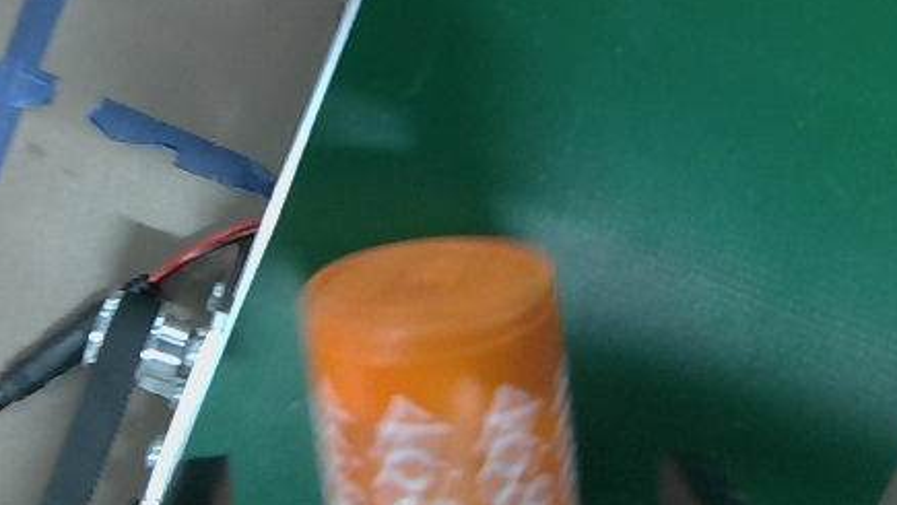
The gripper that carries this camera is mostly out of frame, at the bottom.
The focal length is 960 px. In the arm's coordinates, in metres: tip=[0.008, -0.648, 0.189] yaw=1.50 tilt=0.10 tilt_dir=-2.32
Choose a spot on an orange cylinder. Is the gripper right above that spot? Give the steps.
Orange cylinder: pixel (446, 440)
Going straight down, the gripper lands at: (440, 493)
Error right in the image ≈ 0.000 m
Error up in the image ≈ 0.009 m
Image right, in the arm's axes = (cos(yaw), sin(yaw)) = (cos(1.50), sin(1.50)) = (0.071, 0.997)
Image up, in the arm's axes = (-sin(yaw), cos(yaw)) = (-0.997, 0.071)
Move = error right * image right + error up * image up = 0.000 * (0.071, 0.997) + 0.009 * (-0.997, 0.071) = (-0.009, 0.001) m
Target = tip + move = (0.008, -0.648) + (-0.009, 0.001) = (-0.001, -0.647) m
Length of the move = sqrt((-0.009)^2 + 0.001^2) = 0.009 m
Lined up (within 0.02 m)? 0.009 < 0.02, so yes
